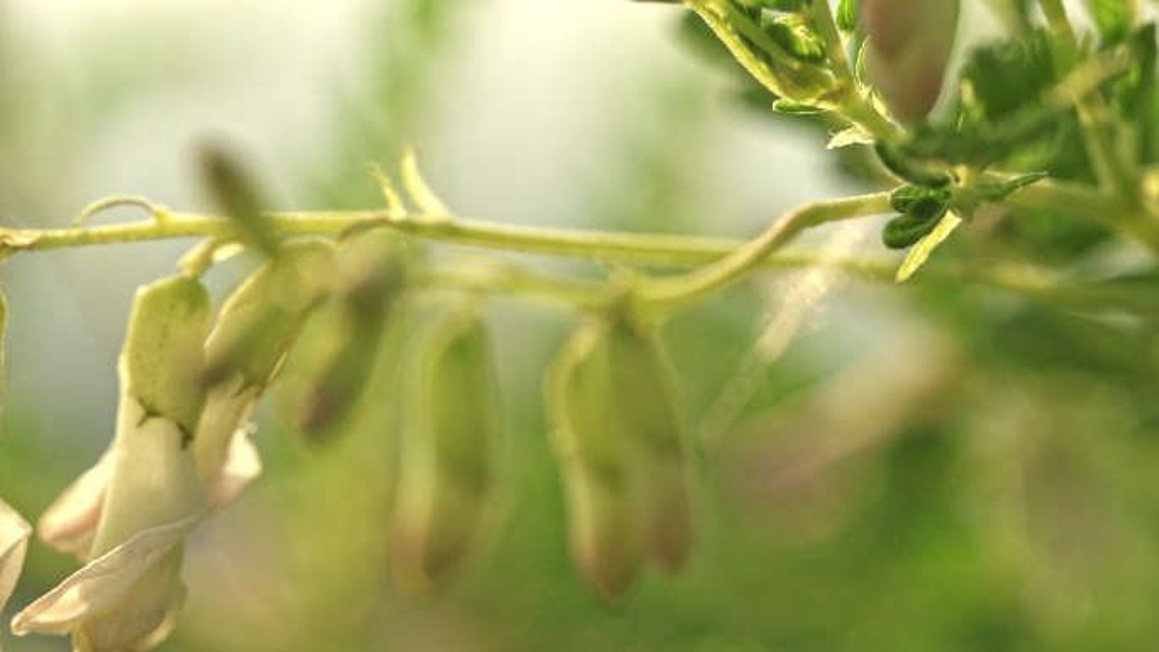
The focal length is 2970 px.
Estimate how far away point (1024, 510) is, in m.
0.204
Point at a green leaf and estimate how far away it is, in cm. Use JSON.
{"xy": [1007, 187], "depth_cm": 12.9}
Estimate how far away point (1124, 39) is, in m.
0.151
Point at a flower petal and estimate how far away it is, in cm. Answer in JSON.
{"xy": [104, 580], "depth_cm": 13.9}
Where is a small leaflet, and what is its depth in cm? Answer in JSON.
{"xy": [927, 246], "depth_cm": 13.3}
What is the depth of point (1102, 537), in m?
0.202
